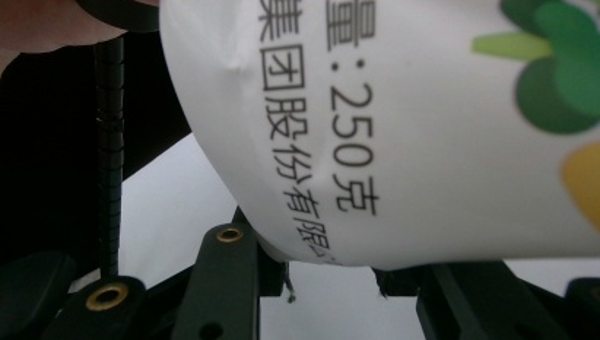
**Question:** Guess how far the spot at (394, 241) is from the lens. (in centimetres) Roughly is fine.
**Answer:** 7 cm

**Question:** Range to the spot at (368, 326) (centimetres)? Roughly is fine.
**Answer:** 17 cm

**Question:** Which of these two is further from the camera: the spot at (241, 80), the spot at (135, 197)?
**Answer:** The spot at (135, 197)

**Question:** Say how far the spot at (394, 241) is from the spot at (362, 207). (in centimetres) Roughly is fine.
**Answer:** 1 cm

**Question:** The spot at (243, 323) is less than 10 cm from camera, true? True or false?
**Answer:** True

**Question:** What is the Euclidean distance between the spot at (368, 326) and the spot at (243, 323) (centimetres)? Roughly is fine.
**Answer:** 14 cm

